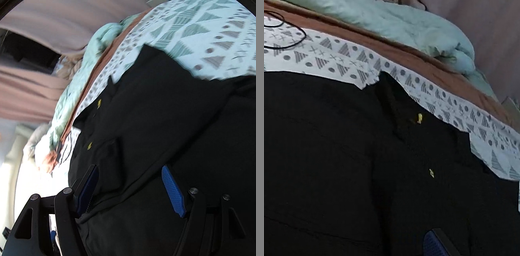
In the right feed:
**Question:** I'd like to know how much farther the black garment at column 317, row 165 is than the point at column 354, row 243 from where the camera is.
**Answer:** 4.2cm

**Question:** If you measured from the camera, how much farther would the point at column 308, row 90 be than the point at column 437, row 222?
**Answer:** 9.4cm

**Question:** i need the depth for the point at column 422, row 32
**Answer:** 93.9cm

